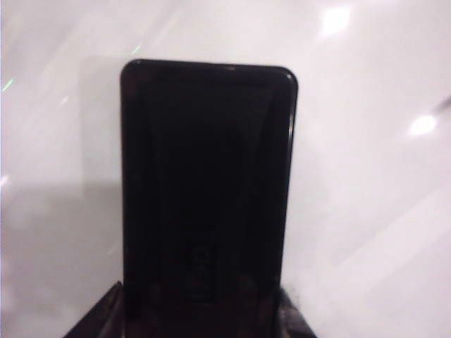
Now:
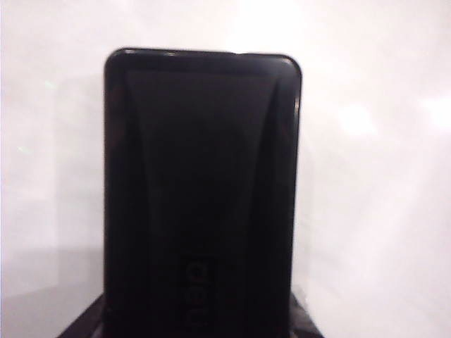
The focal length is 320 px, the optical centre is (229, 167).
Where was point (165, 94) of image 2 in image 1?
moved
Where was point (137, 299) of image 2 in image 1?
moved
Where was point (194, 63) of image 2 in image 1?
moved
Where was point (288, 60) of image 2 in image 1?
moved
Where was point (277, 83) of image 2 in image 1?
moved
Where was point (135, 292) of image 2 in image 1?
moved
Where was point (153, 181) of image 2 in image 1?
moved
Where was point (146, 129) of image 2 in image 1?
moved
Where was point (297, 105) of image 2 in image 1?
moved
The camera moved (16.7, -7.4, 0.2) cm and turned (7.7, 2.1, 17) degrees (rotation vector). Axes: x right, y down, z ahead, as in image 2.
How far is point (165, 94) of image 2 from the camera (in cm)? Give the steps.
In image 1: it moved, so can't triangulate
Depth ≈ 8.0 cm
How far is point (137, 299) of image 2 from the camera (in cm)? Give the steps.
In image 1: it moved, so can't triangulate
Depth ≈ 8.6 cm
